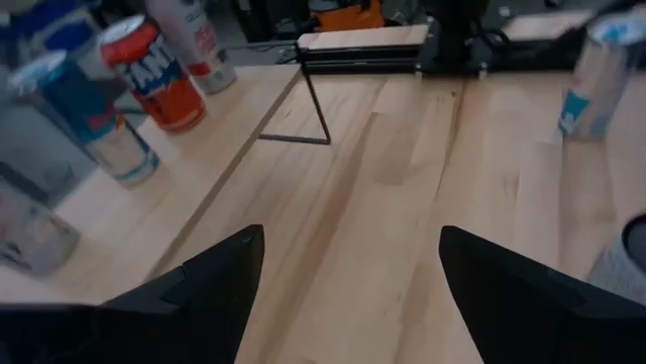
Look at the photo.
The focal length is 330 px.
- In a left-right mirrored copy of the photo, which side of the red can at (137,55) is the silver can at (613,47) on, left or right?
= left
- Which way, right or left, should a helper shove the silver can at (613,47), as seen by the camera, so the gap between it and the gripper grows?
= right
